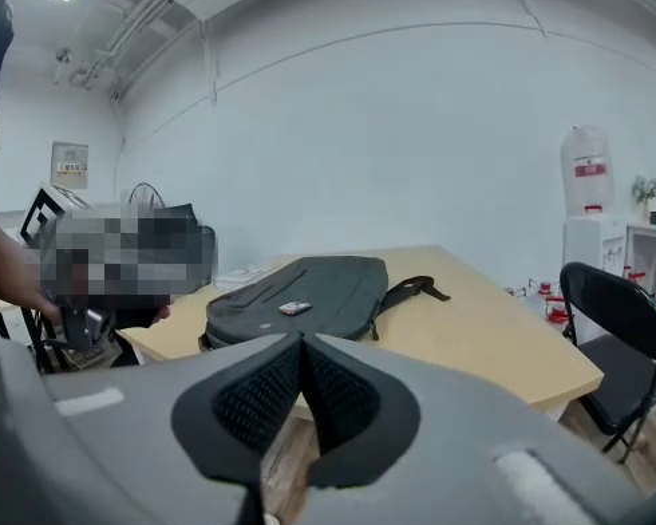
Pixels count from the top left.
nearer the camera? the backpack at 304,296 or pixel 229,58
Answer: backpack at 304,296
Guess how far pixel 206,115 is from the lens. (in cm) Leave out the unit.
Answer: 118.8
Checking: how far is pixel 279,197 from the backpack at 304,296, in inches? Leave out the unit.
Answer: 36.1
